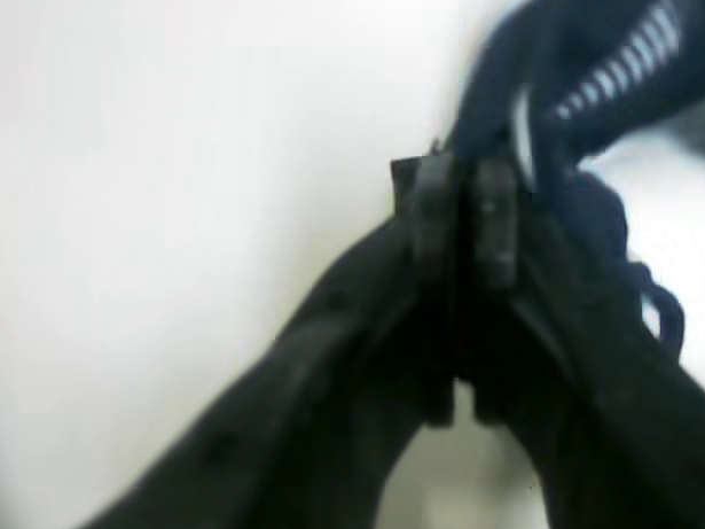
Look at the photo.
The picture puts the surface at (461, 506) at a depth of 17.8 cm.
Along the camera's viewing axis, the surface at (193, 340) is 19.9 cm out.
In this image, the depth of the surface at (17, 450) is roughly 22.6 cm.
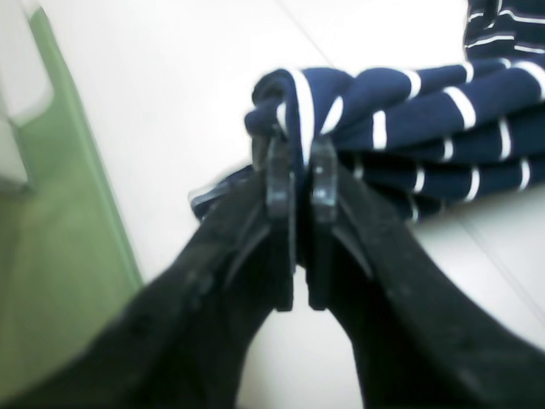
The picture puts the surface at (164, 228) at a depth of 43.4 cm.
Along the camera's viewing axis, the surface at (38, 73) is 52.3 cm out.
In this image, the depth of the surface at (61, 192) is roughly 46.7 cm.
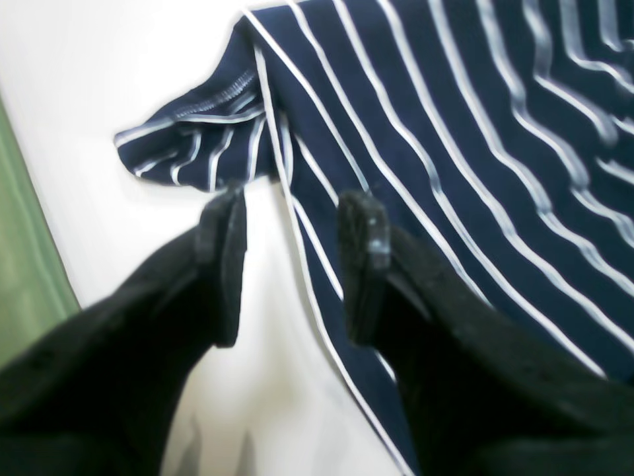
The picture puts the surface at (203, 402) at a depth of 26.7 cm.
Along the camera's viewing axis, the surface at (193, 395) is 26.8 cm out.
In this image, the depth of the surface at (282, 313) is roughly 26.9 cm.
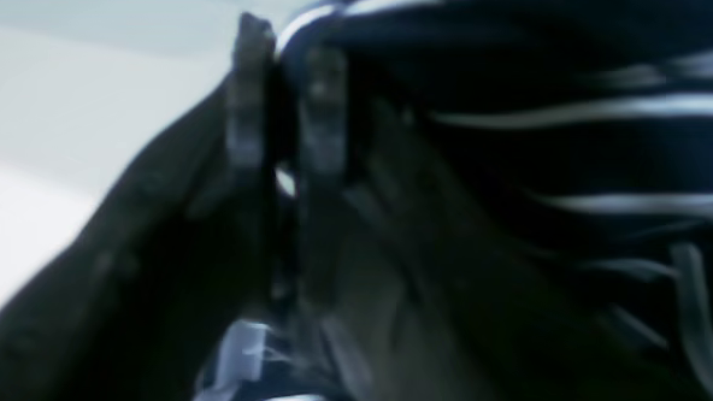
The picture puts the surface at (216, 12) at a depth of 45.1 cm.
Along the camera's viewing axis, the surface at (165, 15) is 46.1 cm out.
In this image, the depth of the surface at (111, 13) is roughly 47.7 cm.
